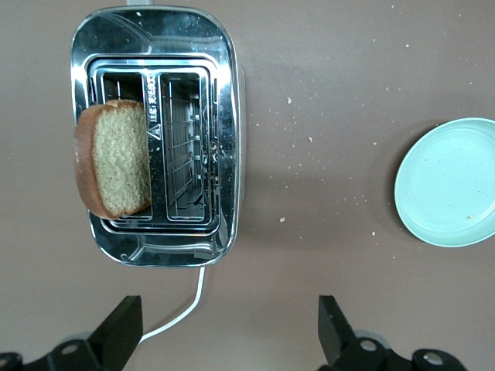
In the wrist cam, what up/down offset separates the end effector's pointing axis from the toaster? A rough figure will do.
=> Move 166 millimeters up.
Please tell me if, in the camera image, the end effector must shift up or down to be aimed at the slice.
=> Up, as the camera sees it.
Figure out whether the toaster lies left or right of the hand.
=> Left, that's it.
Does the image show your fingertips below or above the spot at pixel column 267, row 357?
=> In the image, the fingertips are above the spot at pixel column 267, row 357.
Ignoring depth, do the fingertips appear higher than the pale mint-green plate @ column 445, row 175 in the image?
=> No.
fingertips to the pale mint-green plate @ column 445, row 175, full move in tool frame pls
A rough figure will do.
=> Estimate: 312 millimeters to the right, 56 millimeters up and 301 millimeters forward.
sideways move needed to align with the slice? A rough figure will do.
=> Around 107 millimeters to the left.
